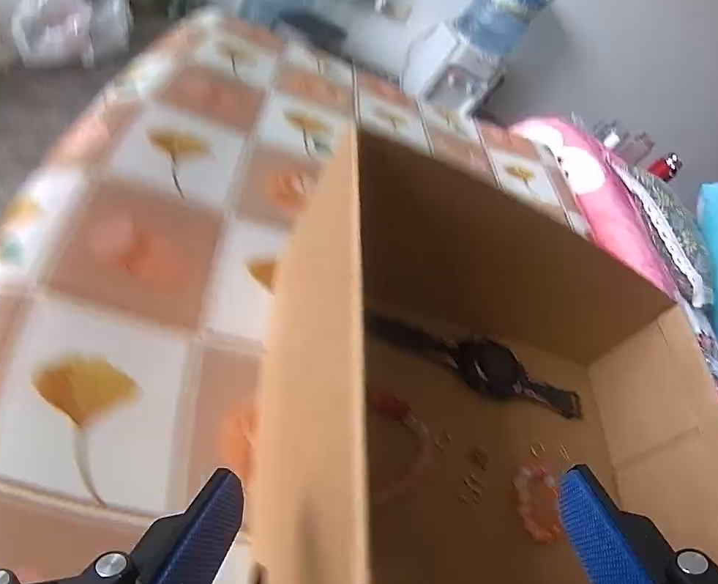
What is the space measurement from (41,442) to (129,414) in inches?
1.86

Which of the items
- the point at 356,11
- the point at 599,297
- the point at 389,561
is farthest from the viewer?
the point at 356,11

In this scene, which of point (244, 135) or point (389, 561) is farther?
point (244, 135)

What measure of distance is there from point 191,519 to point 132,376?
0.14m

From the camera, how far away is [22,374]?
0.552 ft

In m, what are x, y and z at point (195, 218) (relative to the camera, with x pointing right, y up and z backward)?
(-0.106, 0.050, -0.278)

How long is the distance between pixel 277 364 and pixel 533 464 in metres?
0.19

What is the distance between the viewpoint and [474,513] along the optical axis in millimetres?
236

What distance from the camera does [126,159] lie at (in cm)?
27.8

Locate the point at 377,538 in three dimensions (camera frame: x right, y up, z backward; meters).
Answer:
(0.007, -0.122, -0.202)

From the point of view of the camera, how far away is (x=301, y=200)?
342mm

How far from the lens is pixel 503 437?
28.4 cm

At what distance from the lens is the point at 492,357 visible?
0.30 meters

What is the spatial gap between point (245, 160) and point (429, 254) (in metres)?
0.17

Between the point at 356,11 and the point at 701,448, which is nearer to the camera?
the point at 701,448

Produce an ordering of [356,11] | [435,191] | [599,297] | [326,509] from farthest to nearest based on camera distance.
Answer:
[356,11], [599,297], [435,191], [326,509]

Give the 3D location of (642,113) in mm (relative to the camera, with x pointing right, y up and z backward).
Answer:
(1504, 1052, -1993)

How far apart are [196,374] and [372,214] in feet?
0.42

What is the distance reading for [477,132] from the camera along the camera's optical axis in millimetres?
620

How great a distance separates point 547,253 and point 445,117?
15.54 inches

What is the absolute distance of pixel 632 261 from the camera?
534 mm

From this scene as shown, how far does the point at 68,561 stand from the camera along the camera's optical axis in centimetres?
13.3

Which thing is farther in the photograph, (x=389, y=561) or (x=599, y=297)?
(x=599, y=297)
